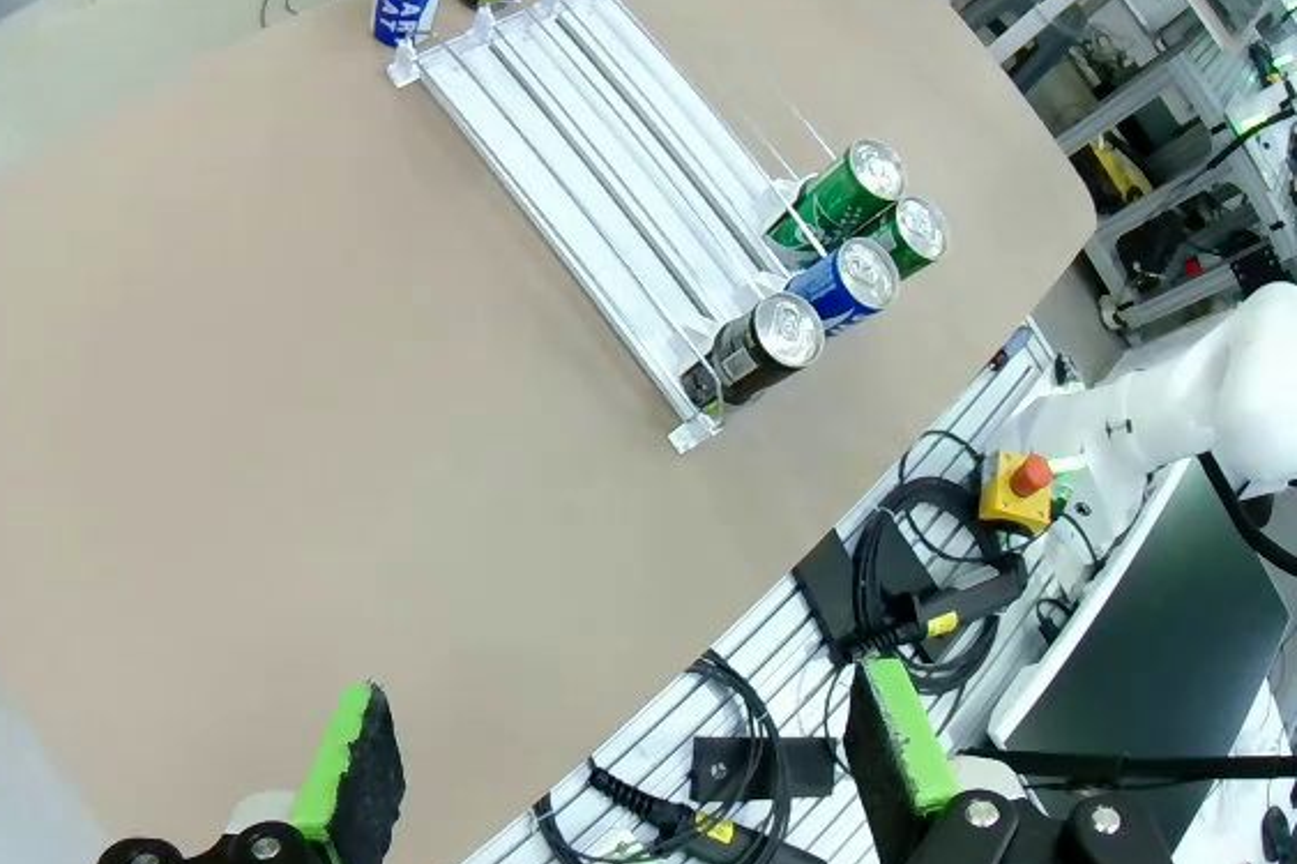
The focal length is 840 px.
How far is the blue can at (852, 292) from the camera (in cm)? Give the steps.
True size ~ 4.7 cm
Edge pixels: (827, 255), (867, 315)
Size in the image = sqrt((867 - 827)**2 + (315 - 255)**2) = 72 px
Distance = focal length * true size / size in the image = 840 * 4.7 / 72 = 54.8 cm
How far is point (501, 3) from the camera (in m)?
0.64
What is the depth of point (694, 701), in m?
0.73
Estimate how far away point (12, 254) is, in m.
0.50
